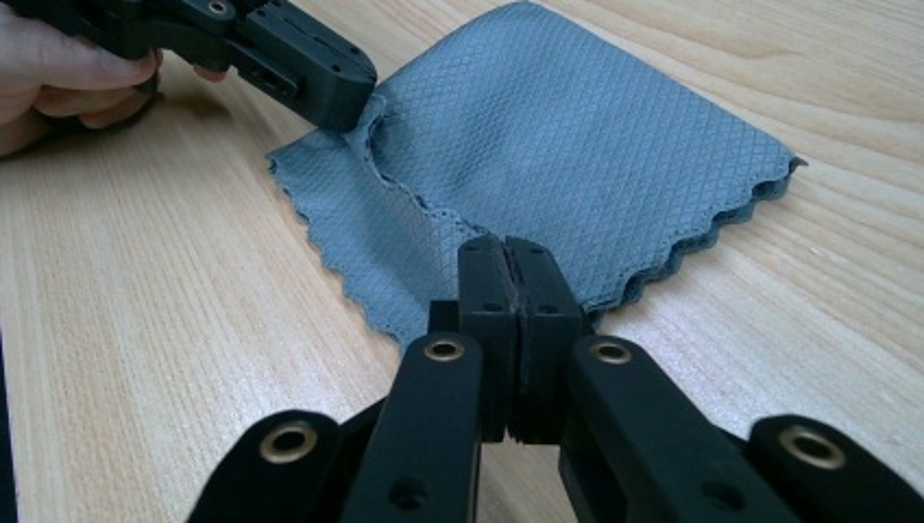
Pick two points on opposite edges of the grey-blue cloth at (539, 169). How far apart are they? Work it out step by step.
Physical size: about 12.0 cm
Endpoints: (350, 296), (671, 81)
Apparent size = sqrt((671 - 350)^2 + (296 - 81)^2) = 386 px
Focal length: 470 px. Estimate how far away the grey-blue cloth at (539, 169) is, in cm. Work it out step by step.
Depth = focal length * physical size / apparent size = 470 * 12.0 / 386 = 14.6 cm
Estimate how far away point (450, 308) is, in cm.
8.8
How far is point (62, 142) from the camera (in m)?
0.208
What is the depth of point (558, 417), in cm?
7.8
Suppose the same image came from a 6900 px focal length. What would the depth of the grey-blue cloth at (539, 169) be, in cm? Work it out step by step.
Depth = focal length * physical size / apparent size = 6900 * 12.0 / 386 = 214.5 cm
